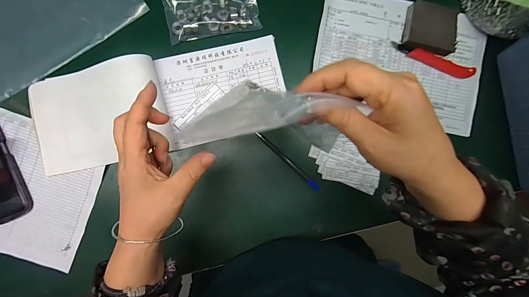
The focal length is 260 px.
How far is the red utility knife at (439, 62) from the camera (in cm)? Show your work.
Opposite edges: (391, 44), (475, 73)
Physical size parallel to the image plane ≈ 14.8 cm
Apparent size = √((475 − 391)² + (73 − 44)²) = 89 px
Depth = focal length × physical size ÷ apparent size = 260 × 14.8 ÷ 89 = 43.2 cm
